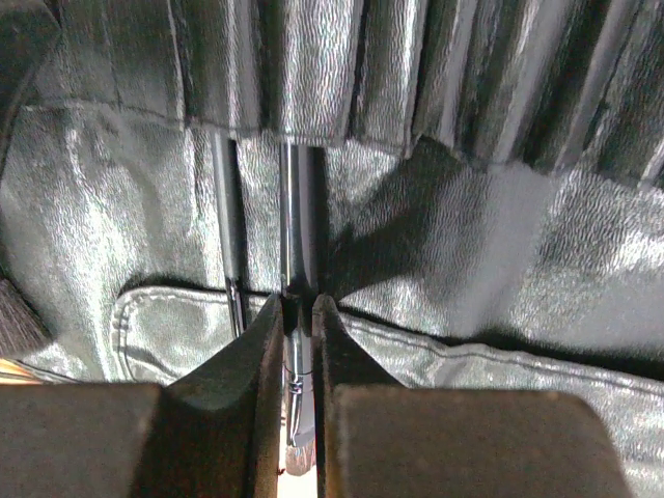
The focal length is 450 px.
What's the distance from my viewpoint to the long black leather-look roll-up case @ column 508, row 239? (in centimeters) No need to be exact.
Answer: 12 centimeters
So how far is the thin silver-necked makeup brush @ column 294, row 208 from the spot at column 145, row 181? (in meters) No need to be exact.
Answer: 0.05 meters
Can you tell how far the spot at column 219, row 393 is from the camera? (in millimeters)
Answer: 70 millimeters
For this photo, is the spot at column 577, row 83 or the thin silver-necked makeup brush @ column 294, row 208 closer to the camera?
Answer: the spot at column 577, row 83
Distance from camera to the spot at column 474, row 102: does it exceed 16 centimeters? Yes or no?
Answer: no
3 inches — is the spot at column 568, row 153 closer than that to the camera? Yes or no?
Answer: no
